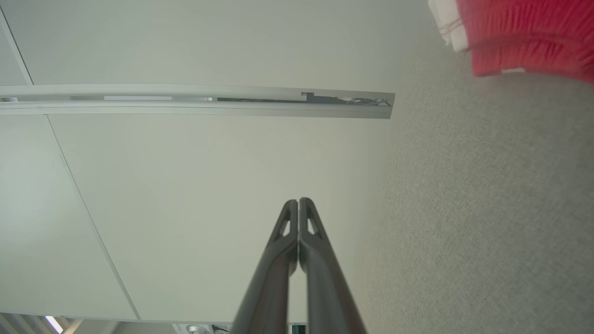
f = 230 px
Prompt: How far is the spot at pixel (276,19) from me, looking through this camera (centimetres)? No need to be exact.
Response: 55 centimetres

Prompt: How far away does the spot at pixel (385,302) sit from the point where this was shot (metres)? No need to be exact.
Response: 0.35 metres

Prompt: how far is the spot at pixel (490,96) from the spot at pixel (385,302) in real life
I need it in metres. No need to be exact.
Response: 0.31 metres

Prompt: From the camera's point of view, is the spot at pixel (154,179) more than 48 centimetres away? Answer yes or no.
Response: yes

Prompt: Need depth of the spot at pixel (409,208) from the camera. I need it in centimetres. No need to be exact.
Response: 29 centimetres

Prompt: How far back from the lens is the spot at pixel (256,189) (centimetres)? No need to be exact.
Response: 75 centimetres

